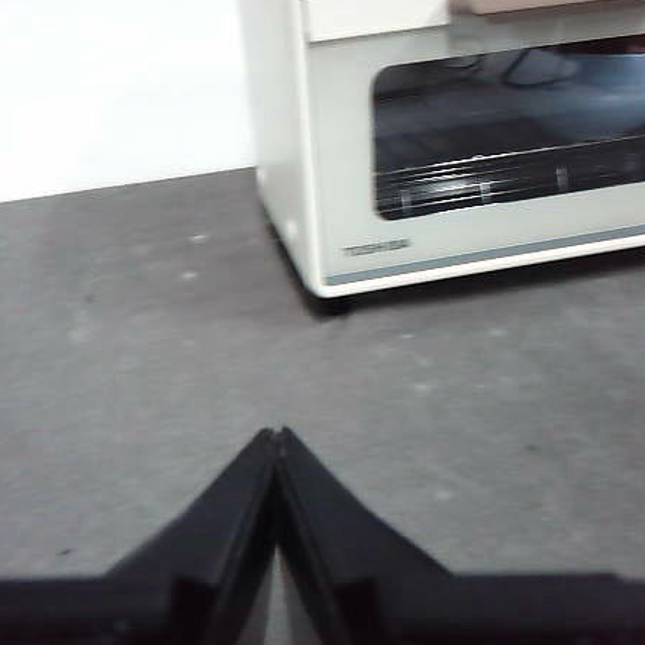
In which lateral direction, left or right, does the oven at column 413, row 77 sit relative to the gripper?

right

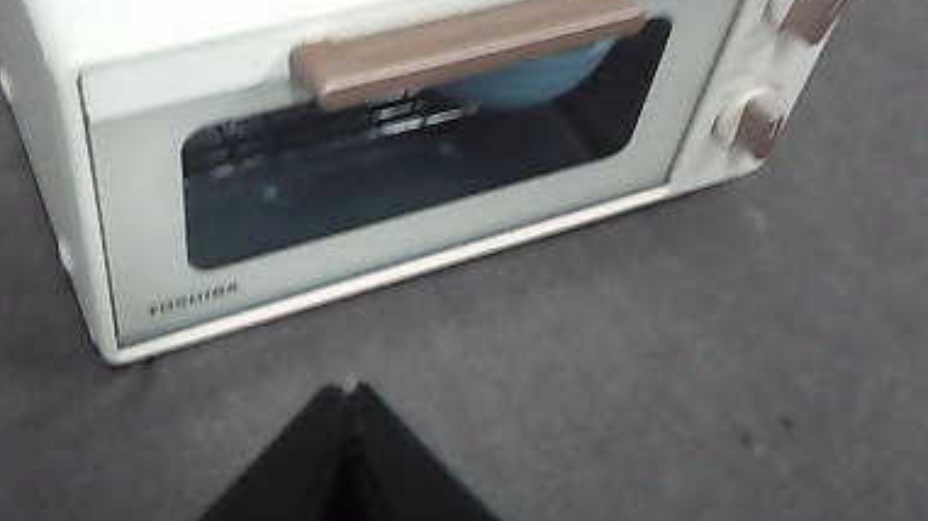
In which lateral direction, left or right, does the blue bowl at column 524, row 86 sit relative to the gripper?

right

